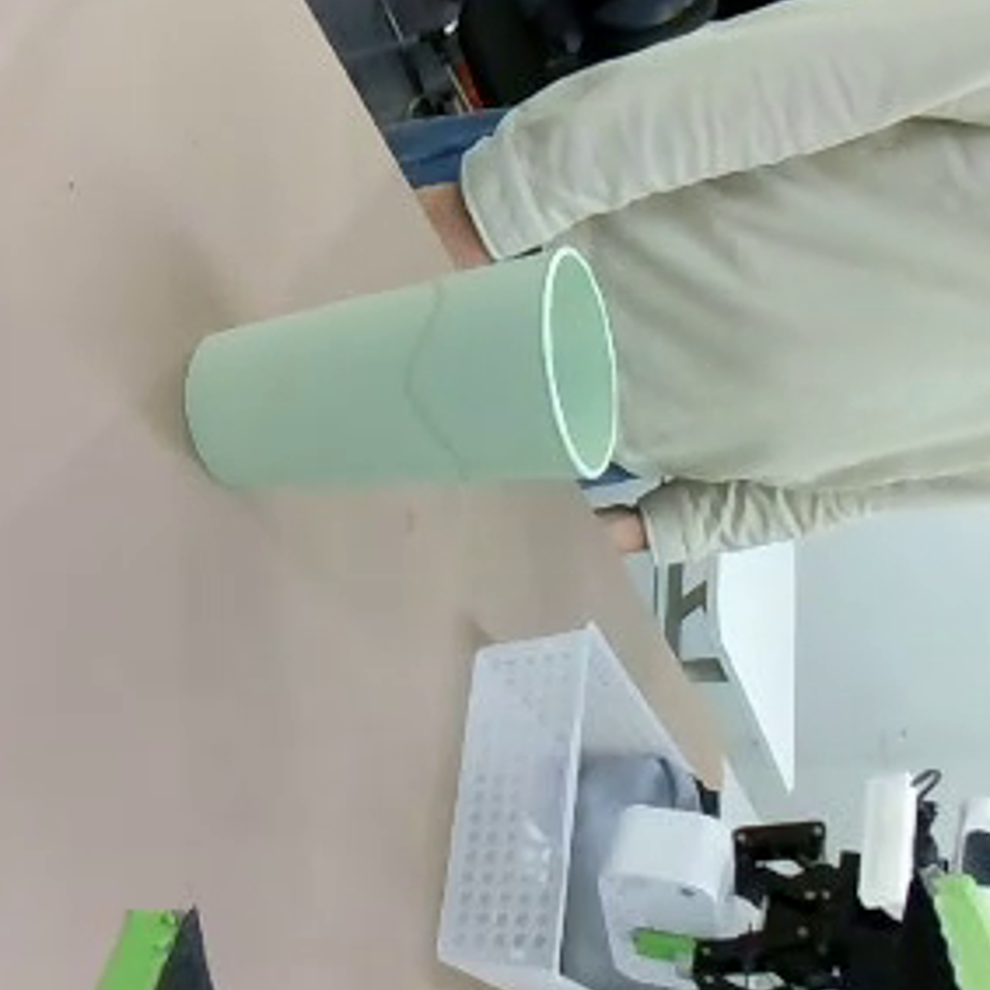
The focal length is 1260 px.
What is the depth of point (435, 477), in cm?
48.2
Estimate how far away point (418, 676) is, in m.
0.68
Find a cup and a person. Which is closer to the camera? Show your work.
Cup: at (390, 393), depth ≈ 45.7 cm
Person: at (911, 274), depth ≈ 83.6 cm
Compare the depths: 45.7 < 83.6
Closer to the camera: cup
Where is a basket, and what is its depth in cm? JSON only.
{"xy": [526, 834], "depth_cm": 69.2}
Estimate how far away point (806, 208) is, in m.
0.83
